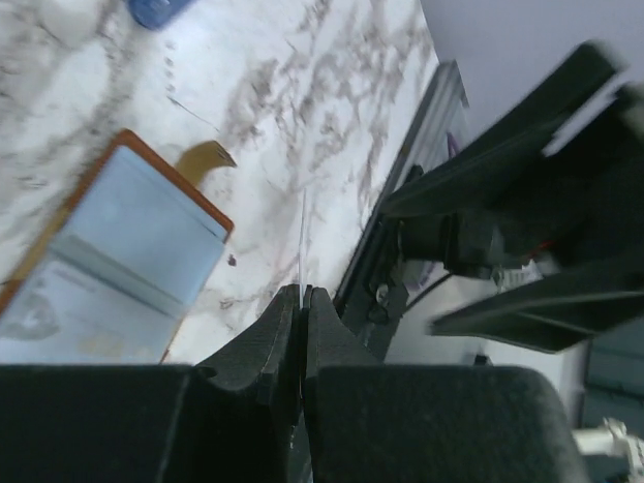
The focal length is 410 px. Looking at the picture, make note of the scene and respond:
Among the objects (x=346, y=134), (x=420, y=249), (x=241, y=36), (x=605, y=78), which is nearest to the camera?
(x=605, y=78)

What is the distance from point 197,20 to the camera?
274mm

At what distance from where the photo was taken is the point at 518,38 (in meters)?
0.562

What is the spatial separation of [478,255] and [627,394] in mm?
2130

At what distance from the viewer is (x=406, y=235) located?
503 mm

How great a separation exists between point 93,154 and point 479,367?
0.247 meters

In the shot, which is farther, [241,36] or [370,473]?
[241,36]

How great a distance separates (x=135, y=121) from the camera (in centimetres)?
24.5

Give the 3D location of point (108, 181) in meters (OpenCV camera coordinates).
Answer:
(-0.119, -0.033, 0.225)

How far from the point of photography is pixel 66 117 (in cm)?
21.5

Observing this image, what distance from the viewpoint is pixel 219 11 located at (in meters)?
0.288

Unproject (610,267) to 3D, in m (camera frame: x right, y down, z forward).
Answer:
(0.115, 0.010, 0.160)

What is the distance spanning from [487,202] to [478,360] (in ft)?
2.494

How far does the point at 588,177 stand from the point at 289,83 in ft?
0.806

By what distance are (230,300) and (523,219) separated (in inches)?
8.42

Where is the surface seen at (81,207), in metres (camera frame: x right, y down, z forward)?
(-0.128, -0.018, 0.214)

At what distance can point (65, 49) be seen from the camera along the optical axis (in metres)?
0.212

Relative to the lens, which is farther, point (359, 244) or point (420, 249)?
point (420, 249)

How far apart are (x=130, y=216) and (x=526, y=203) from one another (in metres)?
0.225

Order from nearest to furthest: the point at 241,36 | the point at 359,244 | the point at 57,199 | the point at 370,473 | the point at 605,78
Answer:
the point at 370,473 → the point at 605,78 → the point at 57,199 → the point at 241,36 → the point at 359,244

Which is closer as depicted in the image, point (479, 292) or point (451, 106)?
point (451, 106)

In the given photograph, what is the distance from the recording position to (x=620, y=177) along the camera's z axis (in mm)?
182

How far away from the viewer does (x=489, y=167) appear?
0.673 feet
